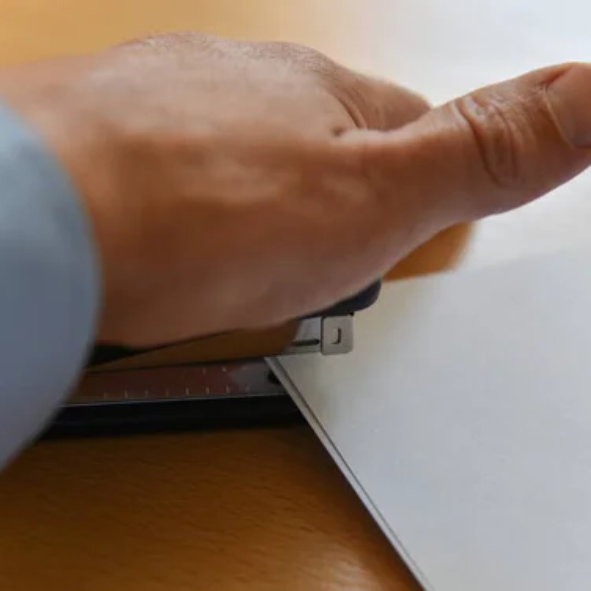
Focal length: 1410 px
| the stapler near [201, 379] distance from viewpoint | 33.5 cm |
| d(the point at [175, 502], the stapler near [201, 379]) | 3.0 cm |
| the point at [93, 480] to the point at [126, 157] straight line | 8.4 cm |
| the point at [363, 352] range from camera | 34.4 cm |
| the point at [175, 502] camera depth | 32.5 cm |
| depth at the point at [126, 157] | 28.3 cm |
